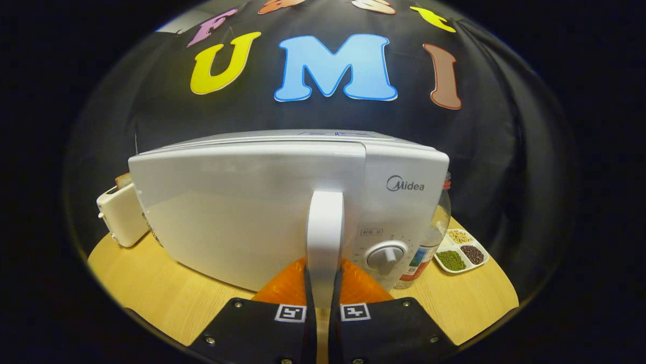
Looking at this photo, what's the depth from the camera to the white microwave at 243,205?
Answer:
0.129m
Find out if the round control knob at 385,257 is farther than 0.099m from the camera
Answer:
Yep
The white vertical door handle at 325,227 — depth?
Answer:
0.100m
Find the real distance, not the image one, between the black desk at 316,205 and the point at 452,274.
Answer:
I can't find the black desk in this picture.
